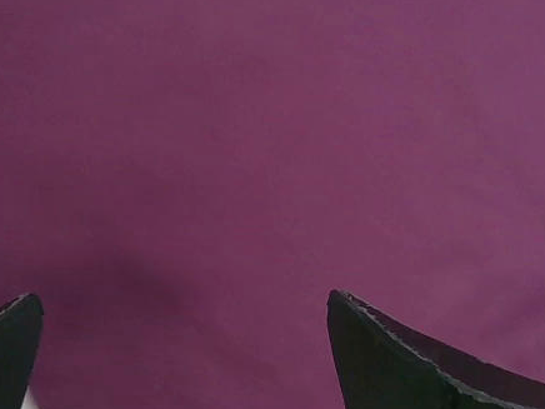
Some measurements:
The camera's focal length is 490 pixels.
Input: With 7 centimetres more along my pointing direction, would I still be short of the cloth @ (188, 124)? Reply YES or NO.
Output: YES
